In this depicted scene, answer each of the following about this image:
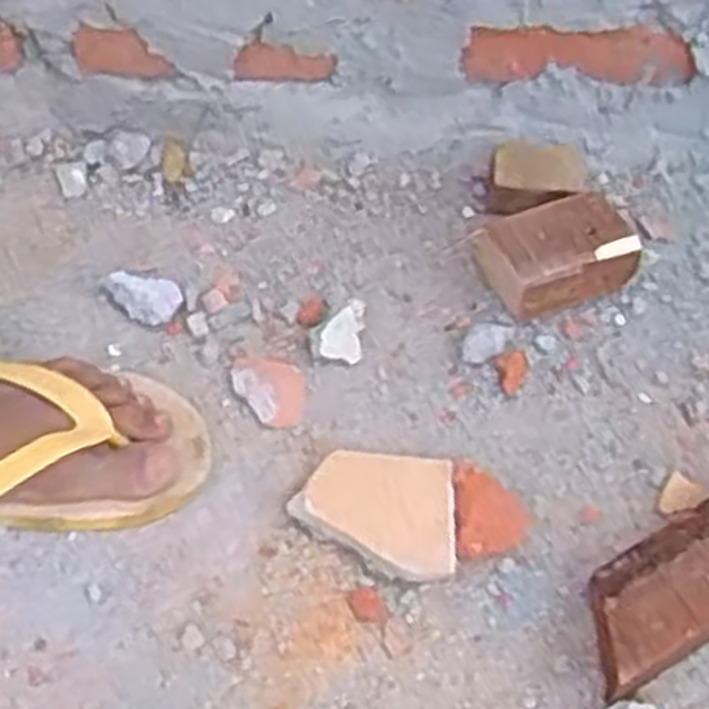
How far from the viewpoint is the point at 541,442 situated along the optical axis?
2.083ft

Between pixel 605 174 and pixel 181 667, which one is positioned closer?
pixel 181 667

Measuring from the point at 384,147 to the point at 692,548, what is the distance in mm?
339

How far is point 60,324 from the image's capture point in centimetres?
68.7

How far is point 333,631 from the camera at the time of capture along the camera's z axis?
0.568 meters

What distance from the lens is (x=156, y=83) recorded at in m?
0.731

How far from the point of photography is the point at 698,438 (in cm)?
63.9

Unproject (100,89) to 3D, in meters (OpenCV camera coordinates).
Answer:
(-0.170, -0.178, 0.739)

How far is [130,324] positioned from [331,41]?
0.216m

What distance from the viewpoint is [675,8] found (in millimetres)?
666

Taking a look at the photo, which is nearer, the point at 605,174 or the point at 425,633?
the point at 425,633

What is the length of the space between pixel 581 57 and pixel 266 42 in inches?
7.70

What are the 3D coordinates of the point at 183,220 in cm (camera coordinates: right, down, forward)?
(-11.3, -8.9, 73.4)

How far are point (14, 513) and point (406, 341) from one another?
247 mm

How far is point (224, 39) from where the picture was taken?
0.696 meters

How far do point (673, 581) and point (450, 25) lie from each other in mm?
350

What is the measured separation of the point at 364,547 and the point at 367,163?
0.948 ft

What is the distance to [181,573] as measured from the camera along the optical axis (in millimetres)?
588

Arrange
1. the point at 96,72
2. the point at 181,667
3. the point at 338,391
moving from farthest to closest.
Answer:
the point at 96,72 → the point at 338,391 → the point at 181,667

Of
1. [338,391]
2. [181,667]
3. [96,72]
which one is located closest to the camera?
[181,667]

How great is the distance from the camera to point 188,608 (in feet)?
1.891

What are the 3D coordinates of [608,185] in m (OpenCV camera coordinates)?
(0.167, -0.113, 0.749)
